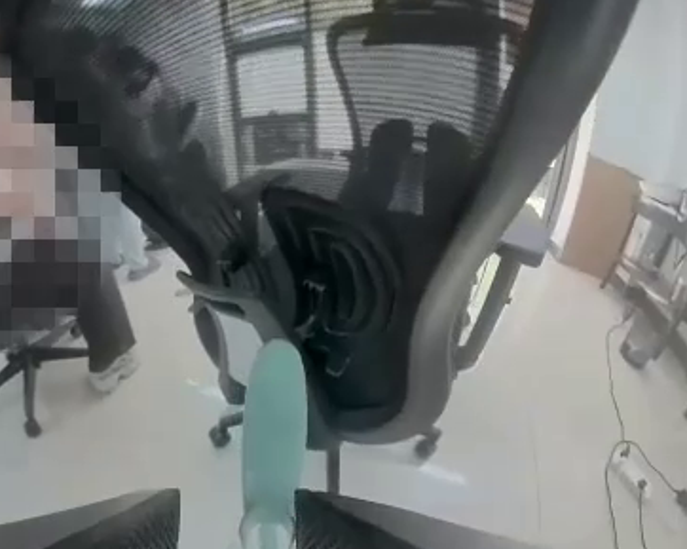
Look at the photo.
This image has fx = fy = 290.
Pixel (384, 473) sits 44.9 inches from the camera.
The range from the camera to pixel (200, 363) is 57.8 inches.
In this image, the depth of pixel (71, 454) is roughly 29.7 inches.
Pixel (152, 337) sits 63.5 inches from the camera.
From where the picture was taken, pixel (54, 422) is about 33.8 inches away.
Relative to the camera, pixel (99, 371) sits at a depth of 43.7 inches.
